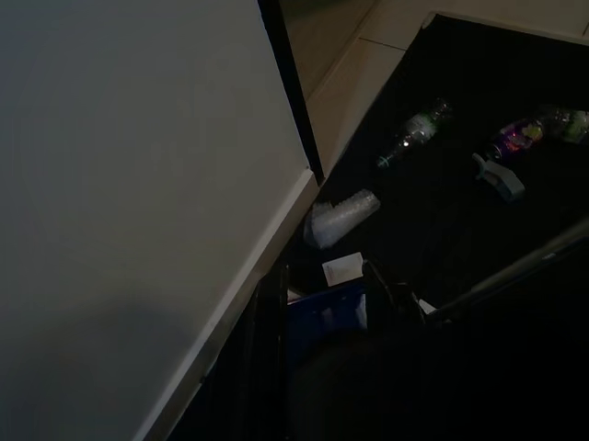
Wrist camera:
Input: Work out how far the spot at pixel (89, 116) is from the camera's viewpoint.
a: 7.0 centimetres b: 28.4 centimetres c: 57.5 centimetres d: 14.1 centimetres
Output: b
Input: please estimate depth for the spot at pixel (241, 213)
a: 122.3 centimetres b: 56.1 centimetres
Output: b
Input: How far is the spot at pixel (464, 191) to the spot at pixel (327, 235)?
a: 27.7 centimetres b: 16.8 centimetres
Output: a
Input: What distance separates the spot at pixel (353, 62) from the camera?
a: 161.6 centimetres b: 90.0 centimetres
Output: b
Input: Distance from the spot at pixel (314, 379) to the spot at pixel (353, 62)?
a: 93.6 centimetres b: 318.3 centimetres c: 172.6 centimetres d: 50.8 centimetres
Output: a
